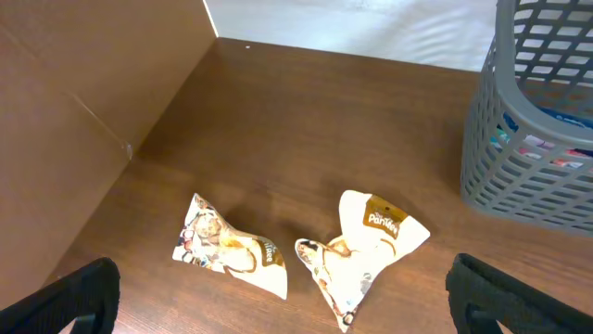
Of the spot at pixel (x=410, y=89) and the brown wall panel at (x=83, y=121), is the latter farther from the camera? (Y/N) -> N
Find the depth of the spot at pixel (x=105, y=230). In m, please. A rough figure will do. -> 0.59 m
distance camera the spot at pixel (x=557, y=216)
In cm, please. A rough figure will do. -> 42 cm
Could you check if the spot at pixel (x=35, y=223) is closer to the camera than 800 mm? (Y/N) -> Y
